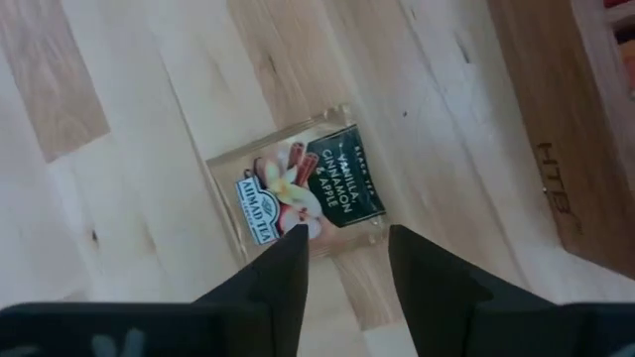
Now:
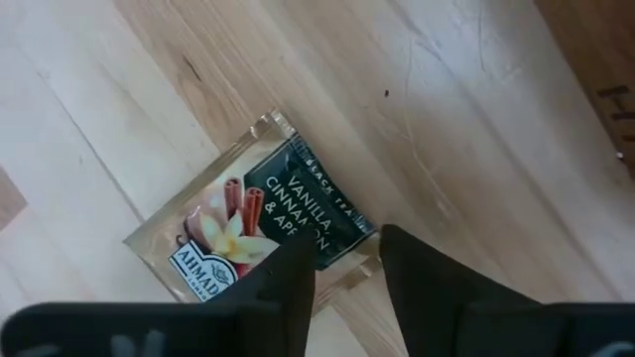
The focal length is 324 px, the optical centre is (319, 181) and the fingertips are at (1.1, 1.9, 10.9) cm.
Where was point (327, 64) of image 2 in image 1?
[369, 85]
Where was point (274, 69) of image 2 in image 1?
[331, 81]
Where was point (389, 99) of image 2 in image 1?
[405, 118]
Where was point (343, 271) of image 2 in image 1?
[356, 233]
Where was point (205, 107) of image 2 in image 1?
[273, 91]
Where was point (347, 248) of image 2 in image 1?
[363, 217]
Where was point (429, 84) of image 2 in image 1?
[434, 115]
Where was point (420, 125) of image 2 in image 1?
[422, 141]
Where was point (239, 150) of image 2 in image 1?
[310, 124]
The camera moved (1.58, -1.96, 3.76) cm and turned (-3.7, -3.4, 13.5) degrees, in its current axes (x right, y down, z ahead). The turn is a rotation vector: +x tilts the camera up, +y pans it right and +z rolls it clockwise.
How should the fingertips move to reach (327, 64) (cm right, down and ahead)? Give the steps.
Same point in image 1: (369, 85)
Lens distortion: small
Without the rotation = (369, 85) rotated by (3.7, 3.4, -13.5) degrees = (363, 49)
Disparity in x = 363 − 327 = 36 px
Pixels from centre = 363 − 319 = 44 px
Depth = (focal length × move right − pixels from centre × move ahead) ÷ disparity = (324 × 1.58 − 44 × 3.76) ÷ 36 = (511.92 − 165.44) ÷ 36 = 346.48 ÷ 36 = 9.6 cm
Right of the camera = (x − centre x) × depth ÷ focal length = (327 − 319) × 9.6 ÷ 324 = 0.2 cm
Down from the camera = (y − centre y) × depth ÷ focal length = (64 − 181) × 9.6 ÷ 324 = -3.5 cm
From the fingertips = (right, down, depth) − fingertips = (0.2, -3.5, 9.6) − (1.1, 1.9, 10.9) = (-0.9, -5.4, -1.3) cm
Between the fingers? no
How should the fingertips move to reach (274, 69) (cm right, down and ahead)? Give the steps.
Same point in image 1: (331, 81)
Lens distortion: small
Without the rotation = (331, 81) rotated by (3.7, 3.4, -13.5) degrees = (324, 55)
Disparity in x = 324 − 274 = 50 px
Pixels from centre = 324 − 319 = 5 px
Depth = (focal length × move right − pixels from centre × move ahead) ÷ disparity = (324 × 1.58 − 5 × 3.76) ÷ 50 = (511.92 − 18.8) ÷ 50 = 493.12 ÷ 50 = 9.9 cm
Right of the camera = (x − centre x) × depth ÷ focal length = (274 − 319) × 9.9 ÷ 324 = -1.4 cm
Down from the camera = (y − centre y) × depth ÷ focal length = (69 − 181) × 9.9 ÷ 324 = -3.4 cm
From the fingertips = (right, down, depth) − fingertips = (-1.4, -3.4, 9.9) − (1.1, 1.9, 10.9) = (-2.5, -5.3, -1.0) cm
Between the fingers? no
